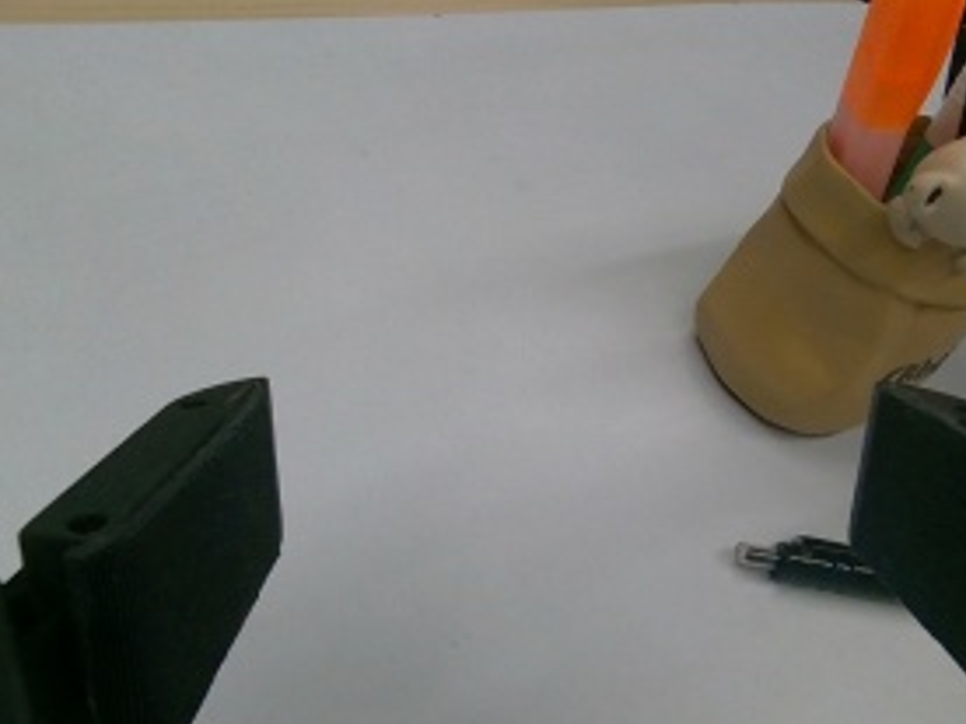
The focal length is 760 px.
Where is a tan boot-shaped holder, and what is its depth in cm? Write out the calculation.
Pixel: (841, 309)
Opposite edges: (777, 199), (954, 346)
Span in pixels = sqrt((954 - 777)^2 + (346 - 199)^2) = 230 px
Real span: about 6.8 cm
Depth = focal length * real span / span in pixels = 760 * 6.8 / 230 = 22.5 cm
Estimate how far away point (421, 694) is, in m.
0.17
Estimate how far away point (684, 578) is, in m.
0.20
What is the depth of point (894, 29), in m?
0.18
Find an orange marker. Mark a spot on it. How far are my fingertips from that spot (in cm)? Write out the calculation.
Where the fingertips would meet: pixel (586, 429), depth: about 11.2 cm
Orange marker: pixel (876, 75), depth: about 18.6 cm
Ahead = object depth - fingertip depth = 18.6 - 11.2 = 7.4 cm
Right of the fingertips: about 7.8 cm
Down from the fingertips: about -8.6 cm
Total distance = sqrt(ahead^2 + right^2 + down^2) = sqrt(7.4^2 + 7.8^2 + (-8.6)^2) = 13.8 cm
